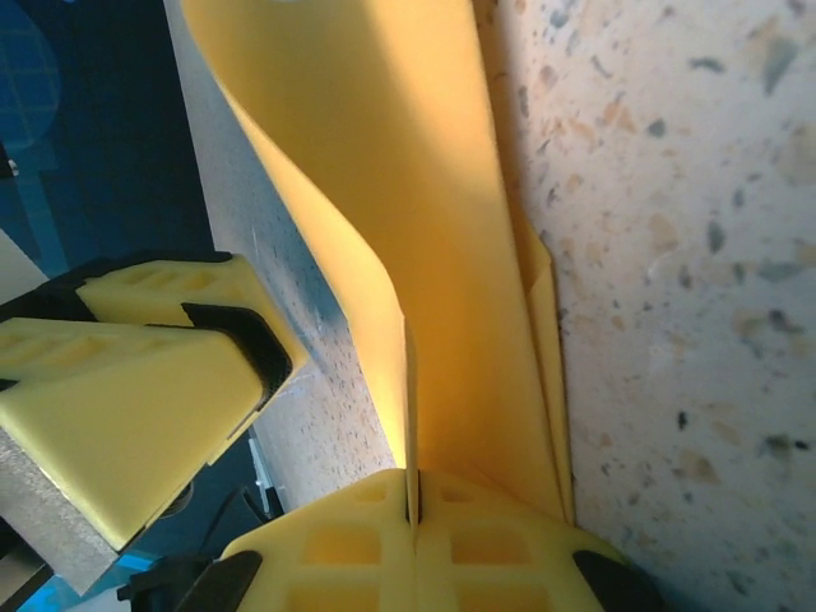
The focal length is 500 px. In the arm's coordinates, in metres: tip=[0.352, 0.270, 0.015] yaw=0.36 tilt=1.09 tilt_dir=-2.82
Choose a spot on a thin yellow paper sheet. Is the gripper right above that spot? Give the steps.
Thin yellow paper sheet: at (358, 98)
Going straight down, the gripper lands at: (467, 476)
Gap right in the image ≈ -0.019 m
Gap up in the image ≈ 0.068 m
Image right, in the arm's axes = (cos(yaw), sin(yaw)) = (cos(0.36), sin(0.36)) = (0.936, 0.352)
Image up, in the arm's axes = (-sin(yaw), cos(yaw)) = (-0.352, 0.936)
Move = gap right × image right + gap up × image up = -0.019 × (0.936, 0.352) + 0.068 × (-0.352, 0.936) = (-0.042, 0.057) m
Goal = tip + move = (0.352, 0.270) + (-0.042, 0.057) = (0.310, 0.327) m
Length of the move = √((-0.042)² + 0.057²) = 0.071 m
Lined up (within 0.02 m)? 0.071 ≥ 0.02, so no
